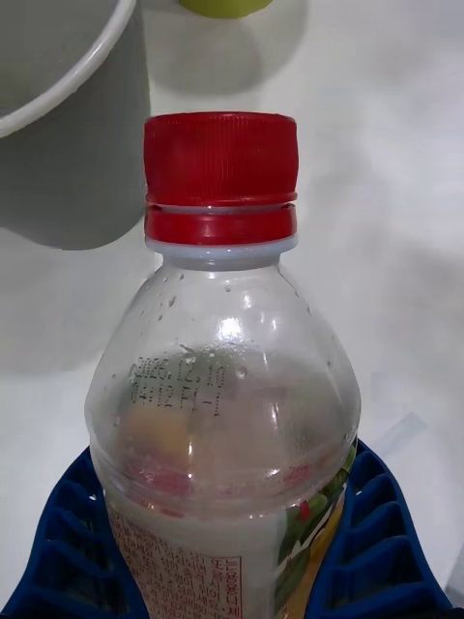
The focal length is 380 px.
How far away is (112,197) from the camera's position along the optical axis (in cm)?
28.0

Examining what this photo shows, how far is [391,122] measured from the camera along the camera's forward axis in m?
0.41

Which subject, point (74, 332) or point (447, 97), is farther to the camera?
point (447, 97)

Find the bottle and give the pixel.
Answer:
(228, 406)

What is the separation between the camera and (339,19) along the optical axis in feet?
1.36

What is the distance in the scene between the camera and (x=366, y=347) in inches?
14.87

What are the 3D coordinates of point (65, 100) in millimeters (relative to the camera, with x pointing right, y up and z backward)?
(-69, 88, -157)

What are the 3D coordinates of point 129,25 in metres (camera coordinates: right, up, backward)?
(-0.044, 0.125, -0.164)

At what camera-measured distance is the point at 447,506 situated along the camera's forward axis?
36.4 cm

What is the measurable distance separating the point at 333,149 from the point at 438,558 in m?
0.42

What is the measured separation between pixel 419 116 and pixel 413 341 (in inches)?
9.67

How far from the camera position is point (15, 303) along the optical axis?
0.36 meters

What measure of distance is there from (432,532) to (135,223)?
1.359ft

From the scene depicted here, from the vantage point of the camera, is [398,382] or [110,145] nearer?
[110,145]

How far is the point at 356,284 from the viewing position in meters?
0.38

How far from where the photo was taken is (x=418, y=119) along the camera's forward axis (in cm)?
40.9

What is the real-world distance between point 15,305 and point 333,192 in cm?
33.5

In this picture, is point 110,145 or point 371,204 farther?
point 371,204
